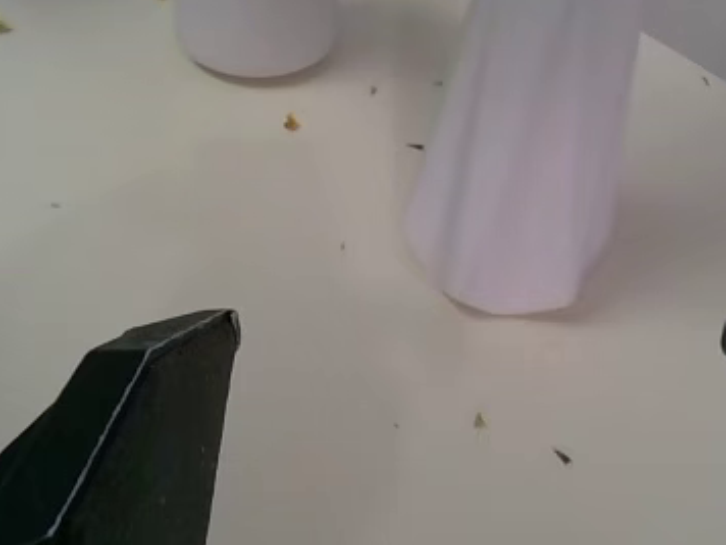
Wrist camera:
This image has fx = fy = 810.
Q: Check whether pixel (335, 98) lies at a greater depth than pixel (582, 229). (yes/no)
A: yes
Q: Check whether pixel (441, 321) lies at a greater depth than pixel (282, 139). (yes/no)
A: no
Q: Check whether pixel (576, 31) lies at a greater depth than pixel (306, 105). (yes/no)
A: no
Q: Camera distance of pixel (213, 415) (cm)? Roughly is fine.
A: 10 cm from the camera.
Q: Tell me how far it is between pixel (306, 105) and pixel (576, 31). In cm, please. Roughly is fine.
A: Around 18 cm, point to point.
